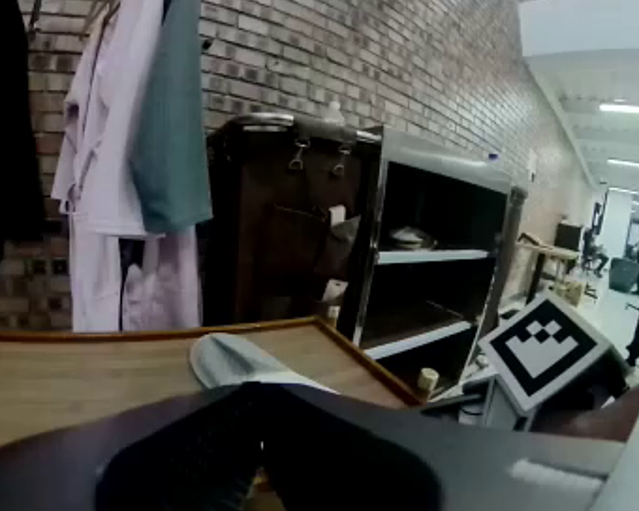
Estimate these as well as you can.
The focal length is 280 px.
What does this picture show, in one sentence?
It shows an indoor space with a brick wall, hanging clothes, a dark cart-like unit, an open shelf unit, a wooden surface with a pale slipper-like object on it, and a black-and-white patterned marker, with dark gripper fingers in the foreground.
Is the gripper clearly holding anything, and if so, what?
No, the gripper isn't clearly holding anything.
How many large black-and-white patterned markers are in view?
There is one.
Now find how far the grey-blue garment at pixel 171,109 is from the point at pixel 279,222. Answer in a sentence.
I'd say 11.0 in.
